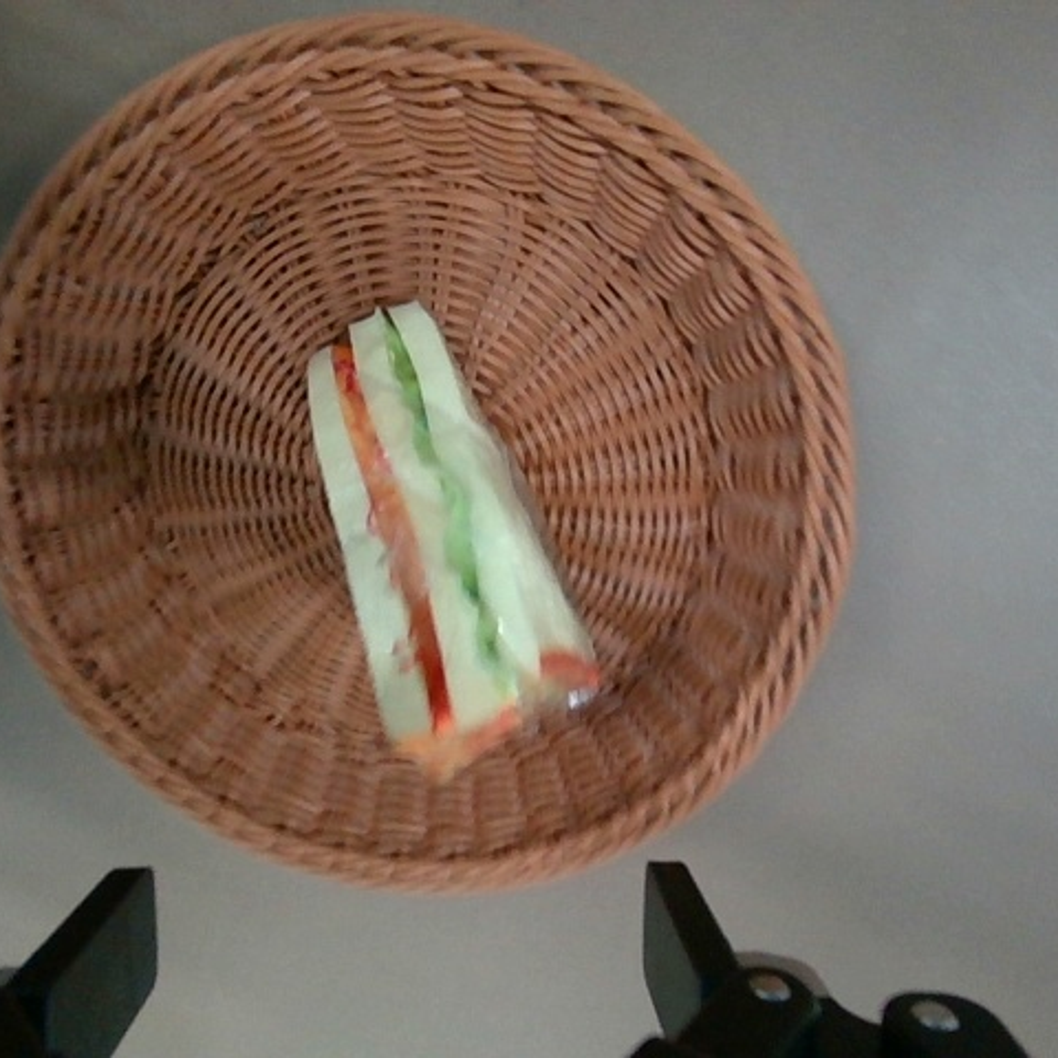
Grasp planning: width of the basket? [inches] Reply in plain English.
The basket is roughly 11.2in across.

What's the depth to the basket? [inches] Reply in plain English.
In camera coordinates, the basket has a depth of 11.1in.

